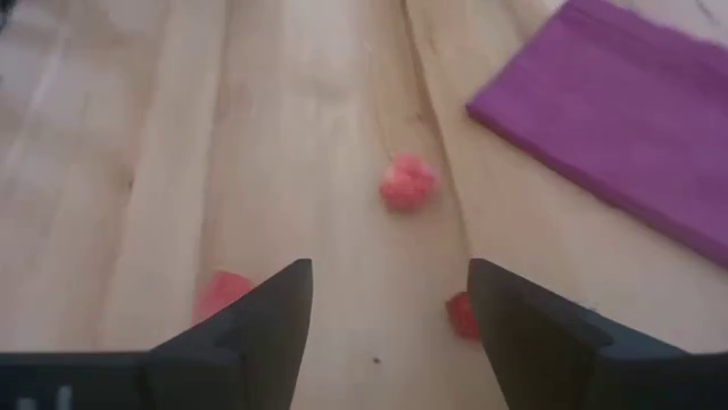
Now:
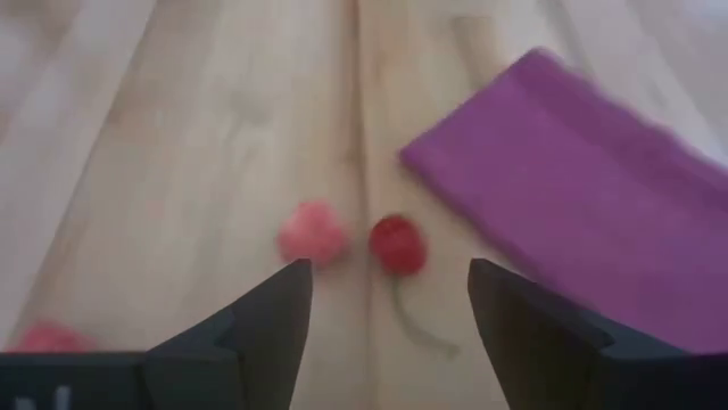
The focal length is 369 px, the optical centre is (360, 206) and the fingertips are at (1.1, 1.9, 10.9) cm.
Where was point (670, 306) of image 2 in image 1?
out of view
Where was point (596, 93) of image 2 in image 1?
[644, 22]
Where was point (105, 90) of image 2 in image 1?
[206, 94]
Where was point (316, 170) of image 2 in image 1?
[396, 131]
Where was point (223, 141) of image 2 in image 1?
[312, 120]
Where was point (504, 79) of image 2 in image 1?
[551, 26]
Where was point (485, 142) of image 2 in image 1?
[542, 86]
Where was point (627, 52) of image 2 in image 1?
out of view
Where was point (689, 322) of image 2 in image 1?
out of view
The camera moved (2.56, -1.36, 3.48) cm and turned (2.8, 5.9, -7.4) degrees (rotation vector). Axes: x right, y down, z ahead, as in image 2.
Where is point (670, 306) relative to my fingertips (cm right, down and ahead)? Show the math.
Match in image 1: out of view, so can't triangulate
Depth by eye ≈ 14.9 cm
Right of the camera ≈ 12.7 cm
Down from the camera ≈ 4.1 cm
Offset = (right, down, depth) − fingertips = (12.7, 4.1, 14.9) − (1.1, 1.9, 10.9) = (11.6, 2.2, 4.0) cm
Between the fingers? no
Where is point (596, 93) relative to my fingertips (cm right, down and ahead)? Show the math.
Match in image 1: (644, 22)
Lens distortion: small
With the camera's turn undone = (644, 22) rotated by (-2.8, -5.9, 7.4) degrees = (601, 88)
Disparity in x = 601 − 596 = 5 px, too small to triangulate
Depth by eye ≈ 20.6 cm
Right of the camera ≈ 13.3 cm
Down from the camera ≈ -6.4 cm
Offset = (right, down, depth) − fingertips = (13.3, -6.4, 20.6) − (1.1, 1.9, 10.9) = (12.2, -8.3, 9.7) cm
Between the fingers? no
